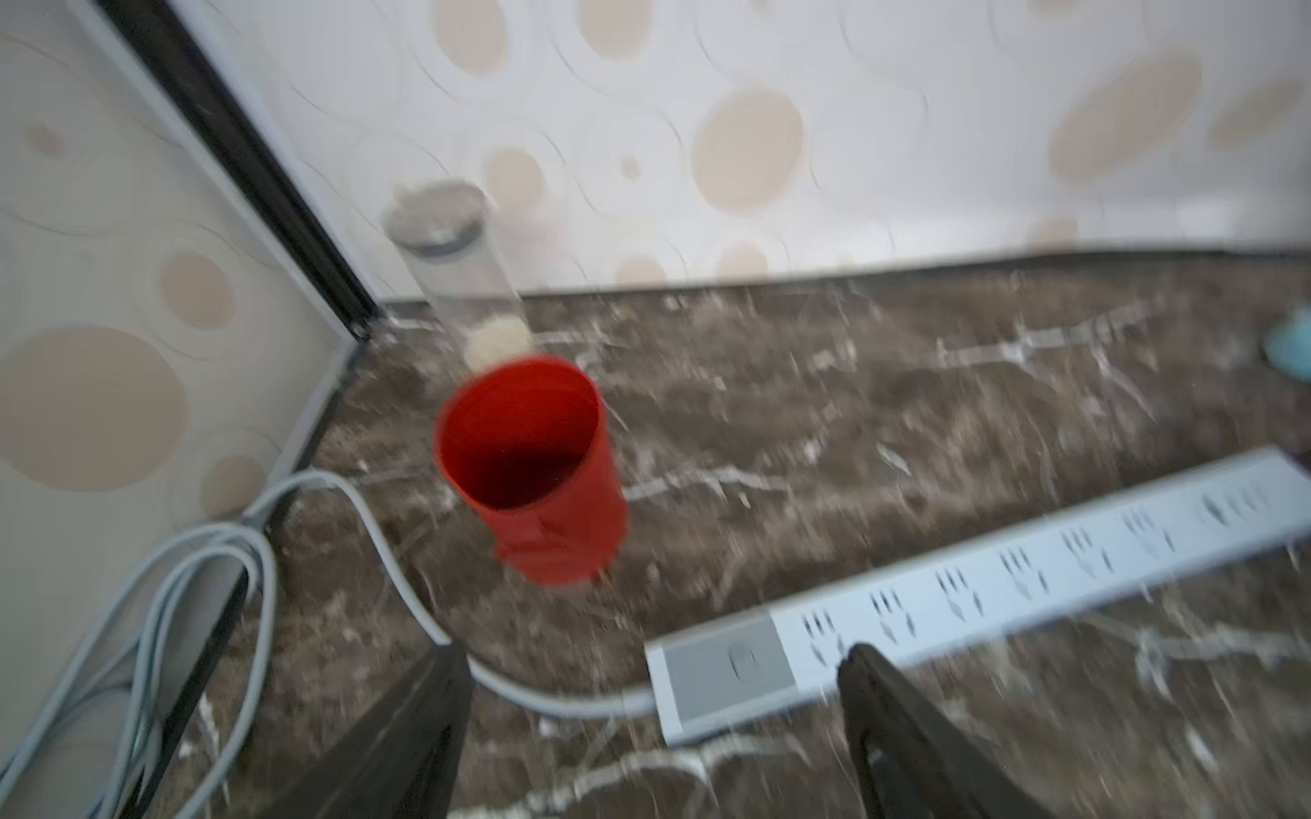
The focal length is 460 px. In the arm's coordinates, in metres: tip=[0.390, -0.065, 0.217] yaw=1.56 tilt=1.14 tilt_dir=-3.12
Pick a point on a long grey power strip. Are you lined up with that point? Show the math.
Long grey power strip: pixel (753, 663)
Where the gripper would land if it went straight down: (675, 751)
Error right in the picture ≈ 0.045 m
Error up in the picture ≈ 0.034 m
Picture right, in the arm's axes = (cos(yaw), sin(yaw)) = (cos(1.56), sin(1.56)) = (0.011, 1.000)
Picture up, in the arm's axes = (-sin(yaw), cos(yaw)) = (-1.000, 0.011)
Move = error right × picture right + error up × picture up = 0.045 × (0.011, 1.000) + 0.034 × (-1.000, 0.011) = (-0.034, 0.045) m
New position = tip + move = (0.390, -0.065) + (-0.034, 0.045) = (0.356, -0.020) m
Length of the move = √((-0.034)² + 0.045²) = 0.056 m
Lined up (within 0.02 m)? 0.056 ≥ 0.02, so no
